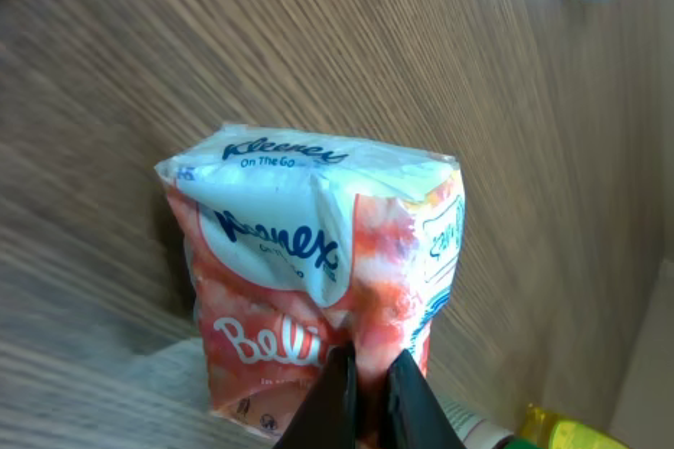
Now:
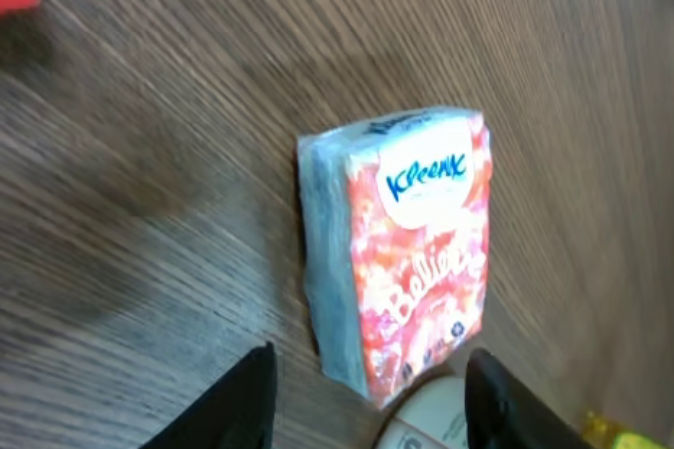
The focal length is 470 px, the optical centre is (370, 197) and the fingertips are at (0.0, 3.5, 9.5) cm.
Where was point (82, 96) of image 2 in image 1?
[11, 119]
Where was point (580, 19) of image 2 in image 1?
[496, 36]
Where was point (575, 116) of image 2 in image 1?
[497, 125]
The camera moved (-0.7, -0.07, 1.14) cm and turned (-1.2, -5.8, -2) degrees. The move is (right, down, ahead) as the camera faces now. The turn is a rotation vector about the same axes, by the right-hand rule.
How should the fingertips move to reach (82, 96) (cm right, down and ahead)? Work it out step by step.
In image 1: (11, 119)
Lens distortion: small
With the camera's turn undone = (11, 119) rotated by (1.2, 5.8, 2) degrees = (83, 104)
Disparity in y = 104 - 96 = 8 px, too small to triangulate
Depth ≈ 8.7 cm
Right of the camera = (x - centre x) × depth / focal length = (82 - 370) × 8.7 / 470 = -5.3 cm
Down from the camera = (y - centre y) × depth / focal length = (96 - 197) × 8.7 / 470 = -1.9 cm
From the fingertips = (right, down, depth) - fingertips = (-5.3, -1.9, 8.7) - (0.0, 3.5, 9.5) = (-5.3, -5.4, -0.8) cm
Would the fingertips close on that exact spot? no
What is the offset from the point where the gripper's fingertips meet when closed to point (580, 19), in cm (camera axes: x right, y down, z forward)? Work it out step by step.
In image 1: (496, 36)
Lens distortion: small, but the point shifts too little to triangulate reliably
Depth ≈ 21.2 cm
Right of the camera = (x - centre x) × depth / focal length = (580 - 370) × 21.2 / 470 = 9.5 cm
Down from the camera = (y - centre y) × depth / focal length = (19 - 197) × 21.2 / 470 = -8.0 cm
From the fingertips = (right, down, depth) - fingertips = (9.5, -8.0, 21.2) - (0.0, 3.5, 9.5) = (9.5, -11.5, 11.7) cm
Would the fingertips close on that exact spot? no
